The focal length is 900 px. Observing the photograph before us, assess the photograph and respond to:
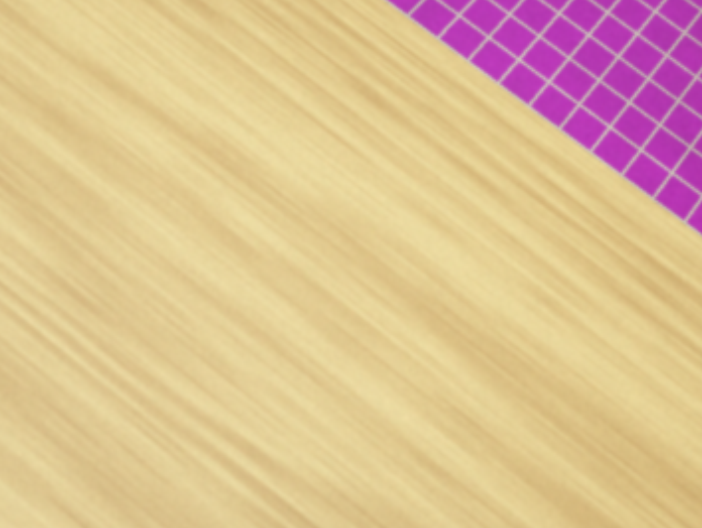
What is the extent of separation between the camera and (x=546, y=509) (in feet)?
0.619

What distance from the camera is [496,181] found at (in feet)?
0.711

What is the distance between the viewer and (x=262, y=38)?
22.4 cm

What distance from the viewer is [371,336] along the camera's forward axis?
0.199m

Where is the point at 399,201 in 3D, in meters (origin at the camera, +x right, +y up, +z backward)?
(0.012, 0.015, -0.212)

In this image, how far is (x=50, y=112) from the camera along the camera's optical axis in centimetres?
21.0

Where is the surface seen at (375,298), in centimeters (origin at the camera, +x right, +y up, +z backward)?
(0.6, -0.8, -20.2)

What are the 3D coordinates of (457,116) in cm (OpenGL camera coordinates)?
(2.6, 3.6, -22.2)

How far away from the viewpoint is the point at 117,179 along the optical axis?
205mm

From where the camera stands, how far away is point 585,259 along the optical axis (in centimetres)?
21.2

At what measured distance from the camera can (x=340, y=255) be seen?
20.5 centimetres

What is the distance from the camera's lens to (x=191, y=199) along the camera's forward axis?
0.206 metres
